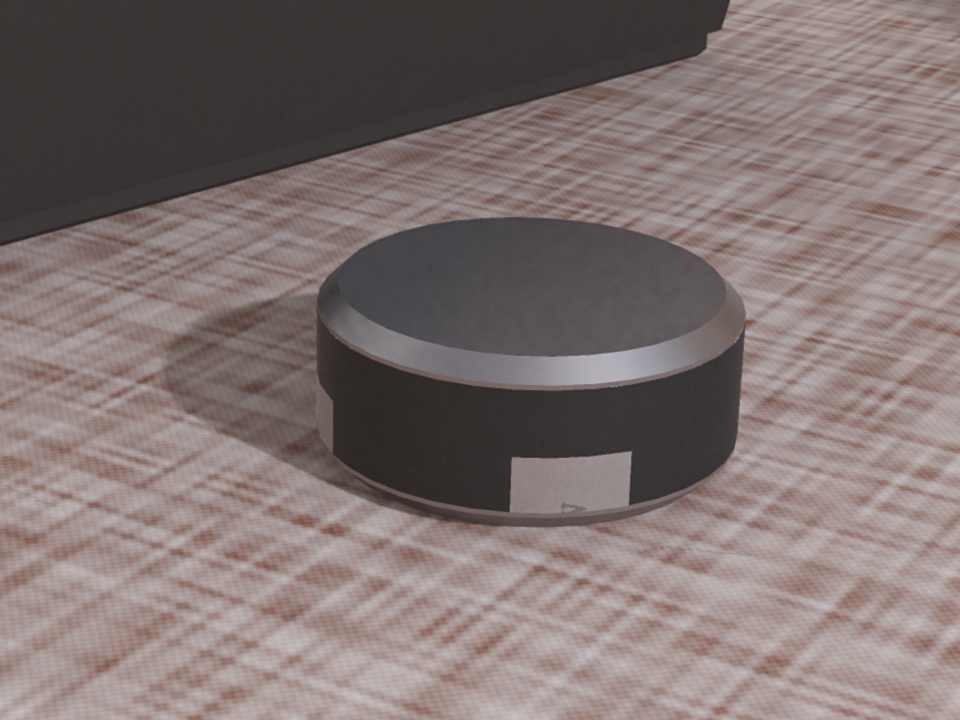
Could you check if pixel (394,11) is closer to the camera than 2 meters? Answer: Yes.
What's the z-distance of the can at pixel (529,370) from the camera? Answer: About 0.451 meters.
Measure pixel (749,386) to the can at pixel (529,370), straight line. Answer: About 0.094 meters.
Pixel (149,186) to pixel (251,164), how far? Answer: About 0.034 meters.
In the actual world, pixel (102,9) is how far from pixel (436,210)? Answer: About 0.104 meters.
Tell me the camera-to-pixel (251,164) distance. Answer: About 0.648 meters.
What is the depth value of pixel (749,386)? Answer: About 0.531 meters.
